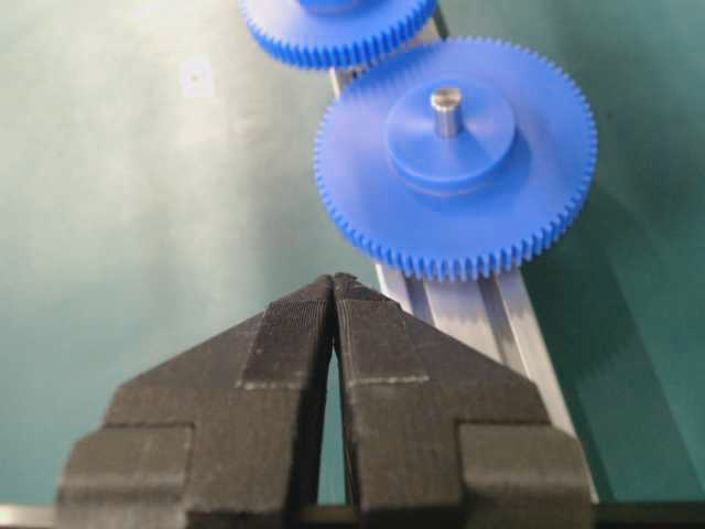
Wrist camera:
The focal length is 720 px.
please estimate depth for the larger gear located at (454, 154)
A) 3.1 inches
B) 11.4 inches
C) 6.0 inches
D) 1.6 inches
B) 11.4 inches
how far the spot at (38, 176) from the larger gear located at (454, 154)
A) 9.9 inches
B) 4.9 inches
A) 9.9 inches
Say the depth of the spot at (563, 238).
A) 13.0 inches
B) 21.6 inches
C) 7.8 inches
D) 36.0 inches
A) 13.0 inches
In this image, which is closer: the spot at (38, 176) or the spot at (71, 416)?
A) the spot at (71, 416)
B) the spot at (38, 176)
A) the spot at (71, 416)
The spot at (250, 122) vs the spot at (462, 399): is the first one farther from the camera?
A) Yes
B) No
A) Yes
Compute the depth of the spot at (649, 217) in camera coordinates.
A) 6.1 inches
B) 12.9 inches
B) 12.9 inches
